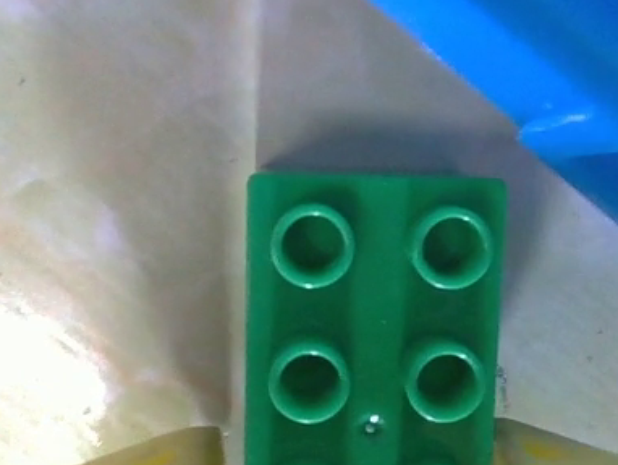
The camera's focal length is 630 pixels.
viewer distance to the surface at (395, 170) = 0.094 metres
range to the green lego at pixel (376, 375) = 0.078 metres
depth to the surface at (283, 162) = 0.094 metres
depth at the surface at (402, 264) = 0.077 metres
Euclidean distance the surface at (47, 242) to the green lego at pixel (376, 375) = 0.052 metres
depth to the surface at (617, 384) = 0.100 metres
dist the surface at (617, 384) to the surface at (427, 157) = 0.048 metres
